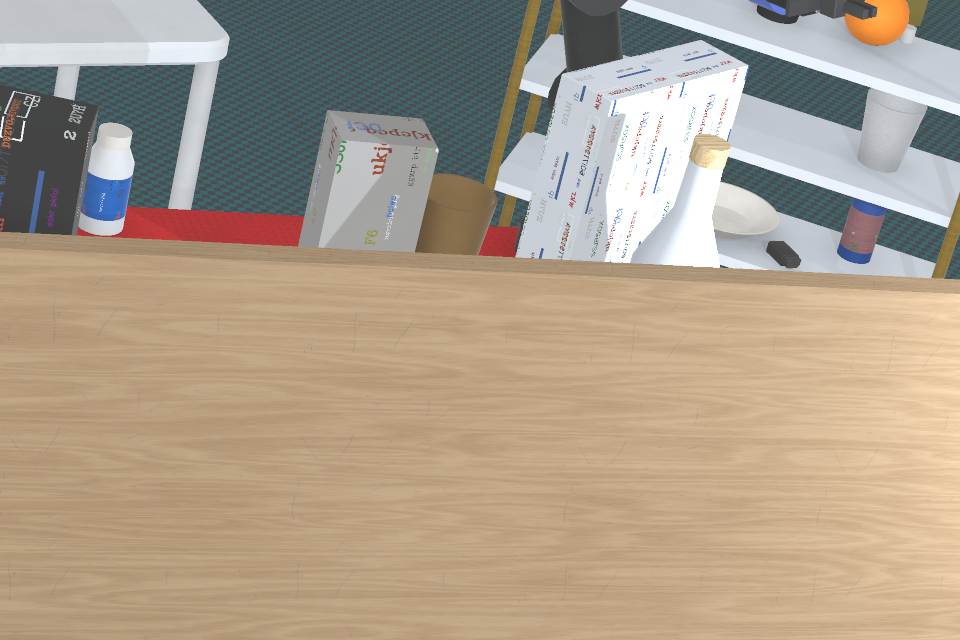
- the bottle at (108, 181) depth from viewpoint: 2.56m
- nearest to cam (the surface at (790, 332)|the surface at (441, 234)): the surface at (790, 332)
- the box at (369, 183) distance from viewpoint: 2.50m
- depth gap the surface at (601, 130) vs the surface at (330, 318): 0.61m
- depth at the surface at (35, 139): 2.42m
